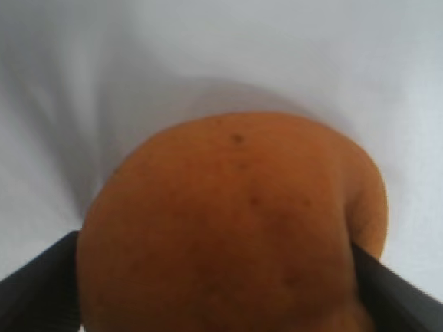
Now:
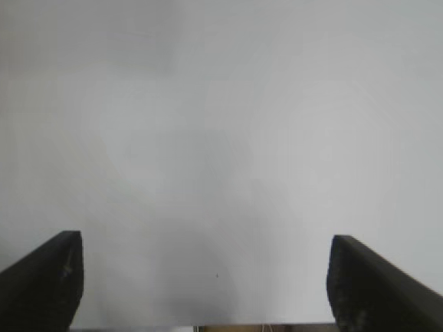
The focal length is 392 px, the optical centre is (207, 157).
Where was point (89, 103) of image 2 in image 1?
out of view
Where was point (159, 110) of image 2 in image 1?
out of view
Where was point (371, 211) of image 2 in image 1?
out of view
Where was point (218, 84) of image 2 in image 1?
out of view
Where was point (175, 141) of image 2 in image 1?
out of view
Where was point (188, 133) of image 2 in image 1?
out of view
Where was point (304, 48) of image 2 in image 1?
out of view
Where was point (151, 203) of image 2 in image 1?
out of view
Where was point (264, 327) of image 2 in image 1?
out of view
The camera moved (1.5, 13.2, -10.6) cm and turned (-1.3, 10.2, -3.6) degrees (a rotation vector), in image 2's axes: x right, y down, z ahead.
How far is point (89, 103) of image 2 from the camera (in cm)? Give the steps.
Match in image 1: out of view, so can't triangulate
Depth by eye: about 26.6 cm
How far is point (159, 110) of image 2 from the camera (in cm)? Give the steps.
Match in image 1: out of view, so can't triangulate
Depth by eye: about 26.9 cm
